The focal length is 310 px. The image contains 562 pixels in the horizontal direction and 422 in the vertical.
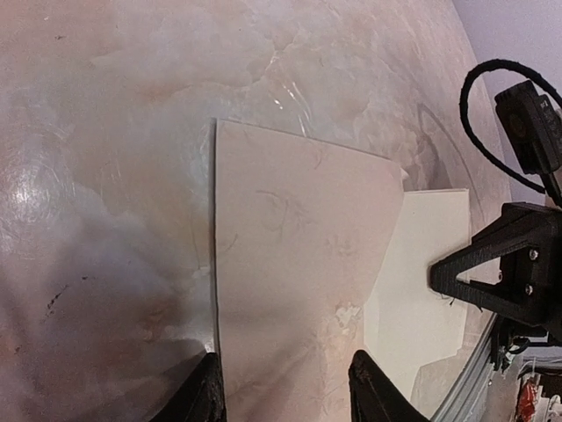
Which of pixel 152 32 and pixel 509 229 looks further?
pixel 509 229

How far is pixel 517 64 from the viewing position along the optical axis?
131 mm

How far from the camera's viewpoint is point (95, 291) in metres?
0.08

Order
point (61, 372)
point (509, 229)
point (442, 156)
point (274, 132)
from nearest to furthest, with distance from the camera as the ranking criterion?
point (61, 372) → point (274, 132) → point (509, 229) → point (442, 156)

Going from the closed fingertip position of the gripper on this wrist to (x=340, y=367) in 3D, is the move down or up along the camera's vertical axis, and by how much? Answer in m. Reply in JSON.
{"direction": "down", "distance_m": 0.020}

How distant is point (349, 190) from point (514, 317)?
0.423 ft

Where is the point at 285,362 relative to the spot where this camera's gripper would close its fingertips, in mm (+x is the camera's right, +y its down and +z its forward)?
(0, 8, 17)

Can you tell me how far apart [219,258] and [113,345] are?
0.150 ft

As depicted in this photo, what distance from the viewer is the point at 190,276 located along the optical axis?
9.6 cm

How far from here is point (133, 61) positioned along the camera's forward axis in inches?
3.50

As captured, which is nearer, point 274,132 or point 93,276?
point 93,276

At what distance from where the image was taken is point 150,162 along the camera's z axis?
0.300ft

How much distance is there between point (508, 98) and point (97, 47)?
7.89 inches

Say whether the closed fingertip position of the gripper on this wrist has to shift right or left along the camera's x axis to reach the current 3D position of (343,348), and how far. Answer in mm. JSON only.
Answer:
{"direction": "right", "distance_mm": 27}

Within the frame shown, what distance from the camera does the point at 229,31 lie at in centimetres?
11.4

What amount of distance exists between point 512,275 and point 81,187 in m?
0.22

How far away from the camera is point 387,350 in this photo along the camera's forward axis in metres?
0.15

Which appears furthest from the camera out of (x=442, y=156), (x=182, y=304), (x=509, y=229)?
(x=442, y=156)

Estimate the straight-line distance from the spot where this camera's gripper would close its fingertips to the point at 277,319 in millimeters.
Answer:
21

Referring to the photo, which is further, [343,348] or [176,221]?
[343,348]

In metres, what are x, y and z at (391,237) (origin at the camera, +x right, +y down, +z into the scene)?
(0.059, 0.014, 0.160)

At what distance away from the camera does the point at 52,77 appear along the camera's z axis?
0.235 ft

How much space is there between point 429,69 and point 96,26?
0.28m

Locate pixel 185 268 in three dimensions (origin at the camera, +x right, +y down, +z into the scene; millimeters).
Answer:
(-31, 18, 96)

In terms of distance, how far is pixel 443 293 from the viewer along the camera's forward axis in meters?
0.16

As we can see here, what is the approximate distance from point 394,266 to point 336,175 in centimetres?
6.1

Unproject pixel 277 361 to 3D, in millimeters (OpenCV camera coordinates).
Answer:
(-2, 57, 109)
